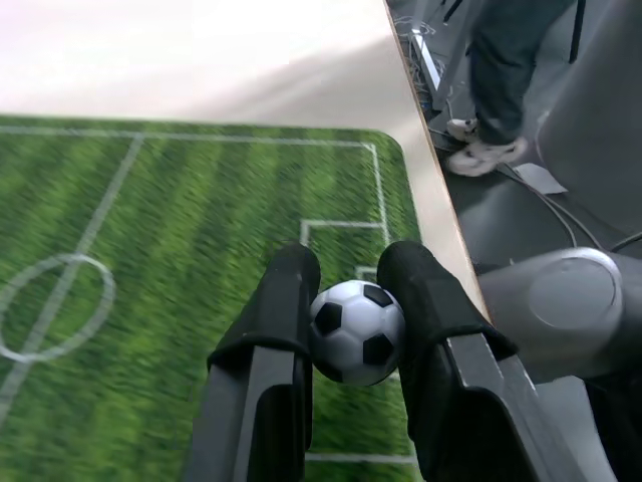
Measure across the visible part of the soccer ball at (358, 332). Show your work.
Actual span ≈ 2.1 cm
Edge pixels: (358, 280), (358, 385)
Span in pixels = 385 - 280 = 105 px
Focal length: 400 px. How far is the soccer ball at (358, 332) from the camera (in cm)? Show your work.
Depth = focal length × actual span / span in pixels = 400 × 2.1 / 105 = 8.0 cm
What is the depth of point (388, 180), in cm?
16.8
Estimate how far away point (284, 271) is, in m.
0.081
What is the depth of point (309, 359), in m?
0.064
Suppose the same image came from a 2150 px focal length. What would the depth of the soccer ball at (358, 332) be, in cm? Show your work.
Depth = focal length × actual span / span in pixels = 2150 × 2.1 / 105 = 43.0 cm
